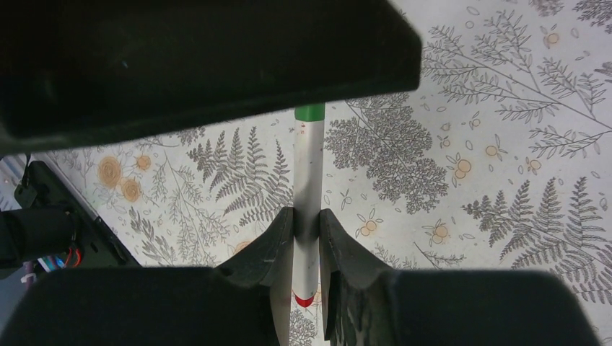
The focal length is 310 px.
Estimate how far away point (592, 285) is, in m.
0.240
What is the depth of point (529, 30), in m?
0.246
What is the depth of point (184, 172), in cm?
35.2
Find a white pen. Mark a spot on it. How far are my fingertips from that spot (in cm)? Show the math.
Where the fingertips would meet: pixel (307, 215), depth ≈ 14.9 cm
White pen: pixel (307, 262), depth ≈ 14.6 cm
Ahead = object depth - fingertip depth = 14.6 - 14.9 = -0.3 cm
Right of the fingertips ≈ 0.0 cm
Down from the fingertips ≈ 2.2 cm
Total distance = √(ahead² + right² + down²) = √((-0.3)² + 0.0² + 2.2²) = 2.2 cm
